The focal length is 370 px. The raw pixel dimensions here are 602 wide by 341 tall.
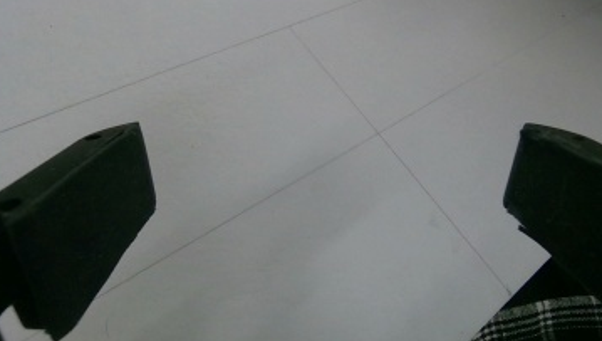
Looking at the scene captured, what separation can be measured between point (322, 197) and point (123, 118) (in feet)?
0.36

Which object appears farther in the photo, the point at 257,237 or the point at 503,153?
the point at 503,153

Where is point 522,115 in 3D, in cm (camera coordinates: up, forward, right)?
(3.7, 23.8, 14.6)

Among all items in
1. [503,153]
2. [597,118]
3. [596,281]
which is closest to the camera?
[596,281]

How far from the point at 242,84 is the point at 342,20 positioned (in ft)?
0.29

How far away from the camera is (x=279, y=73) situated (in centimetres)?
21.7

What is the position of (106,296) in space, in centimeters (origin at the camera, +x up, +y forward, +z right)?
(-5.2, 15.0, -8.0)

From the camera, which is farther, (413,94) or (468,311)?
(413,94)

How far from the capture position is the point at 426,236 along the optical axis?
187mm

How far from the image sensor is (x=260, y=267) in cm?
16.6

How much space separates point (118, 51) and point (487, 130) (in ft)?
0.74

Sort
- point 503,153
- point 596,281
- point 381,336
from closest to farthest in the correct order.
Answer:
point 596,281 → point 381,336 → point 503,153

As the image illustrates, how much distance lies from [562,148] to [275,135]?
0.466 ft

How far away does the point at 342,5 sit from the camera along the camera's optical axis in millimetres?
254

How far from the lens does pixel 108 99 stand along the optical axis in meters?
0.19

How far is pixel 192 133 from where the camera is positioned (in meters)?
0.19

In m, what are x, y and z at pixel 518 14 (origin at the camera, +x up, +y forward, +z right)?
(0.124, 0.285, 0.173)

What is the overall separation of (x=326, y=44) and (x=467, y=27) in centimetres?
11.4

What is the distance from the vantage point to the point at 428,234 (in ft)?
0.62

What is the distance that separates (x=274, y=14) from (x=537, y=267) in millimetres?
216

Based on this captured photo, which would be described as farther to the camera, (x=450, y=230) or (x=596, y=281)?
(x=450, y=230)

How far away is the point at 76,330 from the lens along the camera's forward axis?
143mm

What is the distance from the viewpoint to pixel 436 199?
0.651ft
